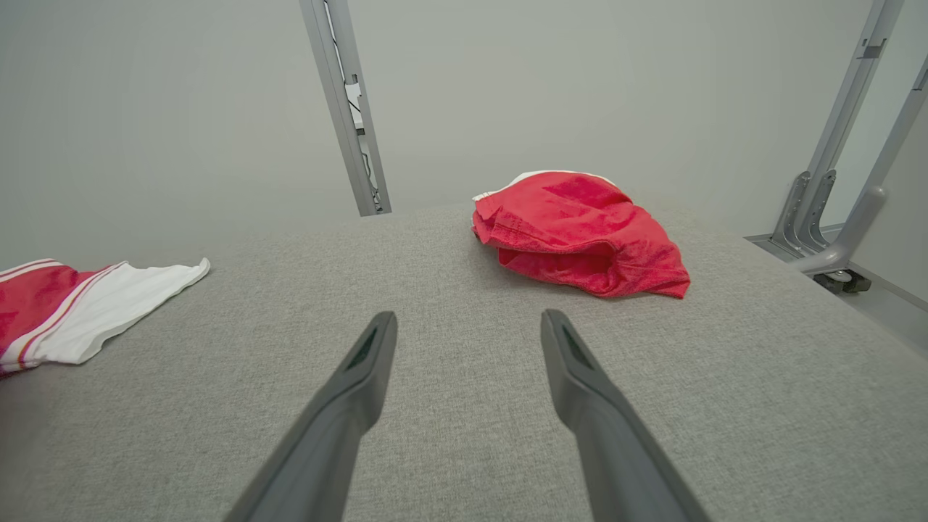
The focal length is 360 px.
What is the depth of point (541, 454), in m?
0.17
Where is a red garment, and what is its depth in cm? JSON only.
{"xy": [575, 238], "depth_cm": 27.1}
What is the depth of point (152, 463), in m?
0.18
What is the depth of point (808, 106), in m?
0.72
